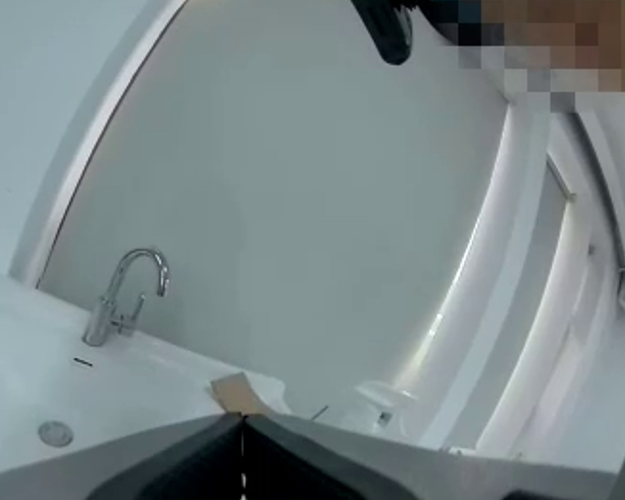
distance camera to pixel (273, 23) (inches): 34.8
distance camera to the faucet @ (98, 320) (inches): 19.2
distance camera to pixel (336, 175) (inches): 40.5
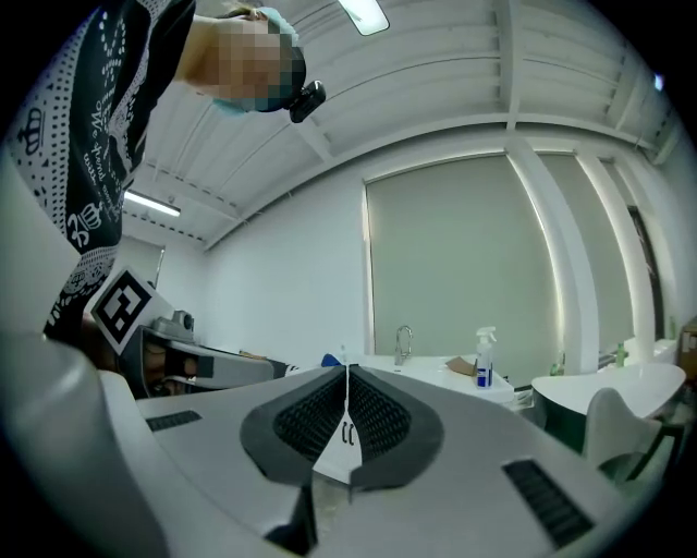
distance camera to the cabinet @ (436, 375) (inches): 30.1
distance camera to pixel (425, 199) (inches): 52.8
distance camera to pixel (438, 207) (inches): 50.1
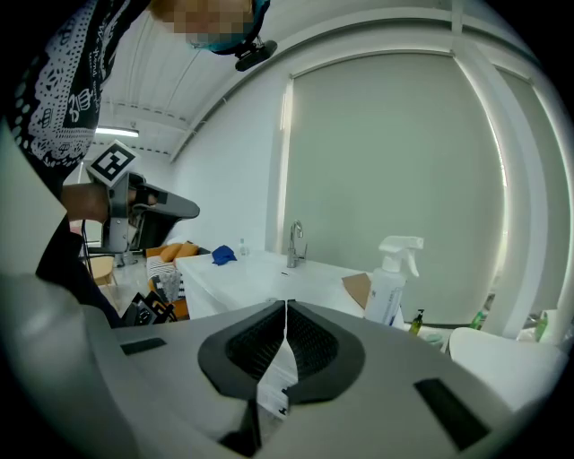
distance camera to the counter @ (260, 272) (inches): 27.1
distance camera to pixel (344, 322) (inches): 2.8
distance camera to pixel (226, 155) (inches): 48.6
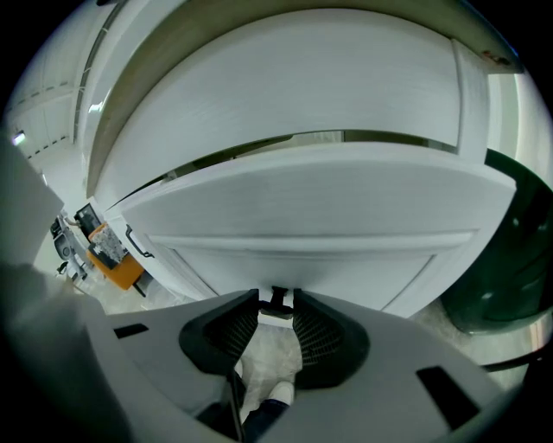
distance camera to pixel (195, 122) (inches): 3.1
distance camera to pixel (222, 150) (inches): 3.6
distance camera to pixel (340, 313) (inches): 2.5
